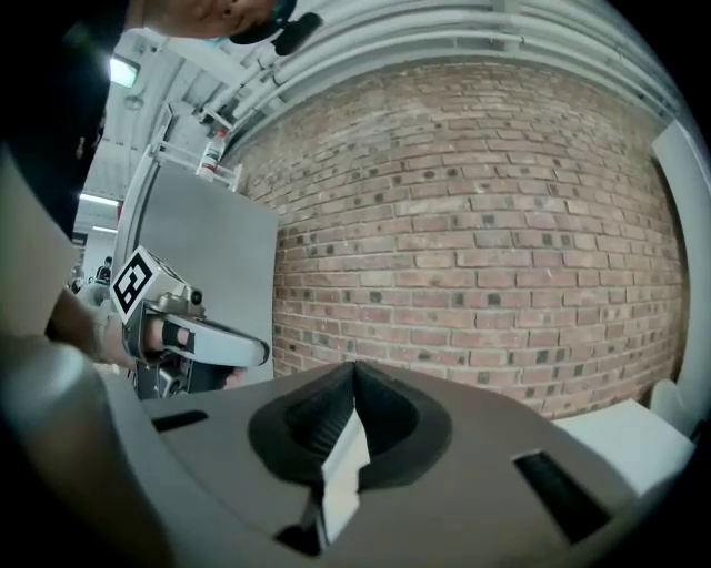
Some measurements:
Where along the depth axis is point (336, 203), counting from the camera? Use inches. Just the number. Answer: 25.4
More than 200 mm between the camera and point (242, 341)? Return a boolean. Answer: false
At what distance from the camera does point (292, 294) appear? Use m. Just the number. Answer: 0.719
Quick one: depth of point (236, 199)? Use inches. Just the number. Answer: 19.4
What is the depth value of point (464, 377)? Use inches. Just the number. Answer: 16.7
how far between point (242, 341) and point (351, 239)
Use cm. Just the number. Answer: 52.7
